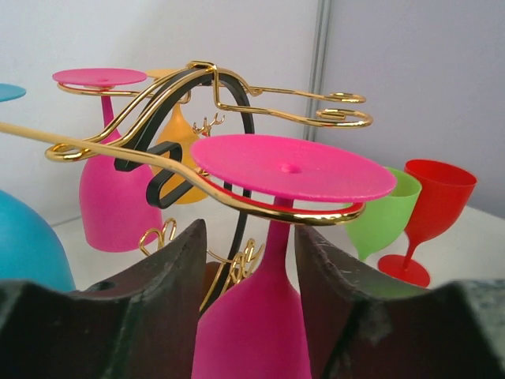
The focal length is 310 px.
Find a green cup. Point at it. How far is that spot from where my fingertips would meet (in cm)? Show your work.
Where the fingertips would meet: pixel (250, 228), depth ≈ 14.9 cm
Green cup: pixel (383, 221), depth ≈ 34.4 cm
Ahead = object depth − fingertip depth = 34.4 − 14.9 = 19.5 cm
Right of the fingertips ≈ 14.6 cm
Down from the fingertips ≈ 1.7 cm
Distance = √(ahead² + right² + down²) = √(19.5² + 14.6² + 1.7²) = 24.4 cm
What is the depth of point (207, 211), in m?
0.599
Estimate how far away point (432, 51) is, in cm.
66.4
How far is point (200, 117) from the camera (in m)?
0.682
